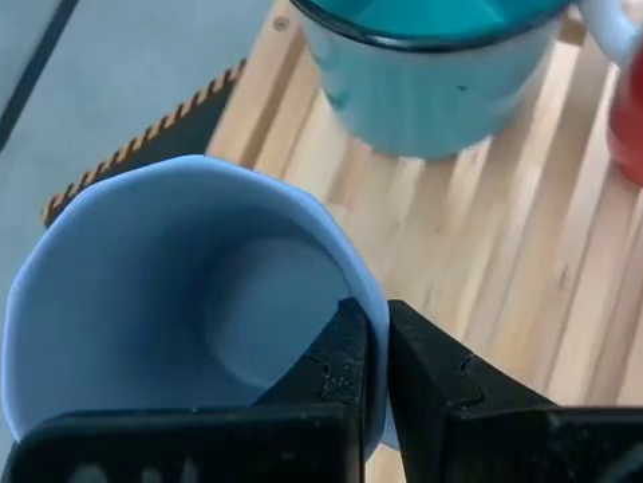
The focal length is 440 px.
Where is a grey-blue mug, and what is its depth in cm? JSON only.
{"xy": [190, 270], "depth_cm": 13.7}
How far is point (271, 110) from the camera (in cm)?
23.4
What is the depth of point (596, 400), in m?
0.192
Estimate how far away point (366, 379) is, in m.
0.074
